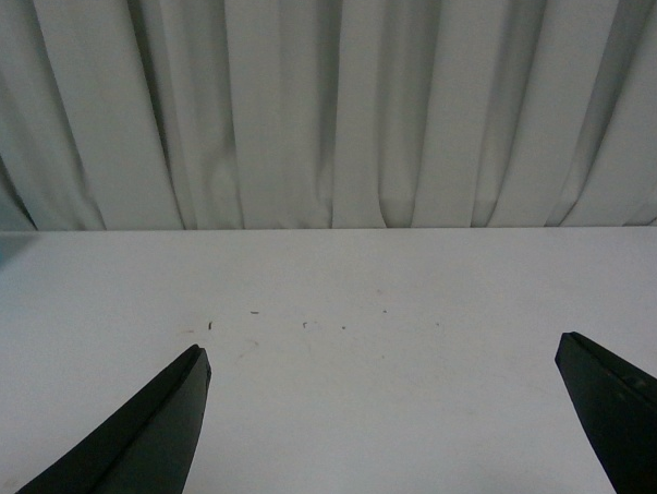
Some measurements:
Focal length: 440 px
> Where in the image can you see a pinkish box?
I can't answer that: there isn't a pinkish box in the photo.
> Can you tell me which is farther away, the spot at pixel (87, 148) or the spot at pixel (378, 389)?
the spot at pixel (87, 148)
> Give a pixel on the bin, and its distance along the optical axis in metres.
No bin in view, so I can't say.
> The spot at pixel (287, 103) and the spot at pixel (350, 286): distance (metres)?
0.248 m
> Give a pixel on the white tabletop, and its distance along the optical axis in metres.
(329, 365), 0.439 m
